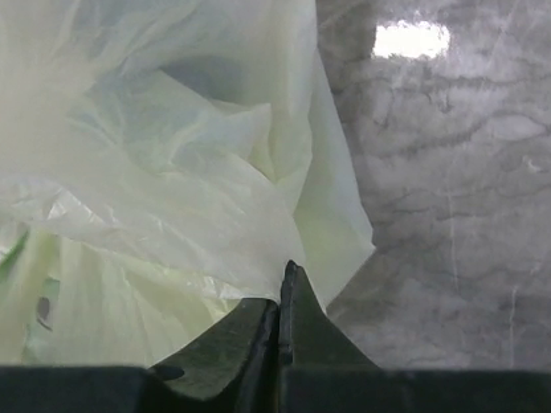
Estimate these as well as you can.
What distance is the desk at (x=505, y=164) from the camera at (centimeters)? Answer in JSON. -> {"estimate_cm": 16.0}
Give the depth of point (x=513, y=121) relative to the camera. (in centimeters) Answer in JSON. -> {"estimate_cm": 15.7}
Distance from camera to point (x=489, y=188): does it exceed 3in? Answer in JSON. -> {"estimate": true}
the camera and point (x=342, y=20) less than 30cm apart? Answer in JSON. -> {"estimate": true}
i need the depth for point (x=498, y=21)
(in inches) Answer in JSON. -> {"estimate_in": 6.1}
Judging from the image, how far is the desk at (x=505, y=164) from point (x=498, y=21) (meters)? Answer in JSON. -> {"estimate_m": 0.044}
